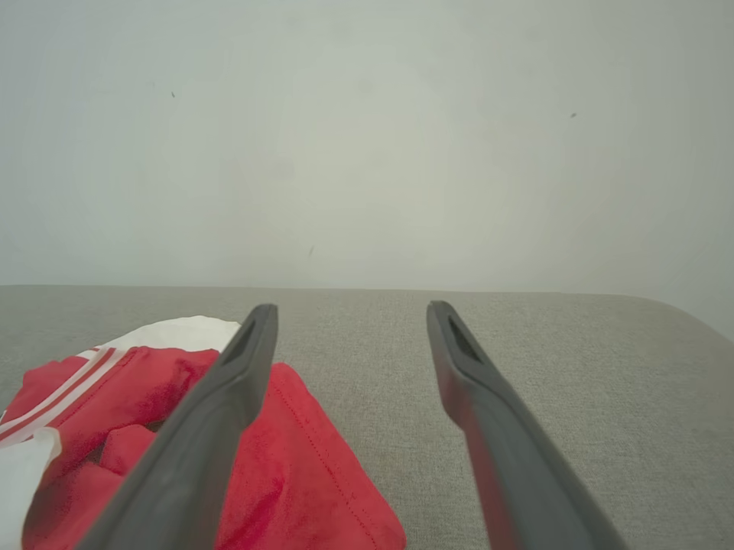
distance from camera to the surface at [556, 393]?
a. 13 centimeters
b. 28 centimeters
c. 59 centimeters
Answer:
b
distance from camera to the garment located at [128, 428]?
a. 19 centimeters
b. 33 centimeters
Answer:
a
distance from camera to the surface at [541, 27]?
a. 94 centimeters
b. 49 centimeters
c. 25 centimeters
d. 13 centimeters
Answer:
b
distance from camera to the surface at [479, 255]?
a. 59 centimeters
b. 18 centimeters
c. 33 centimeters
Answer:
a
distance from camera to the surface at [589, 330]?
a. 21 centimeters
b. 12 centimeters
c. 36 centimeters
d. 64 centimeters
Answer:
c
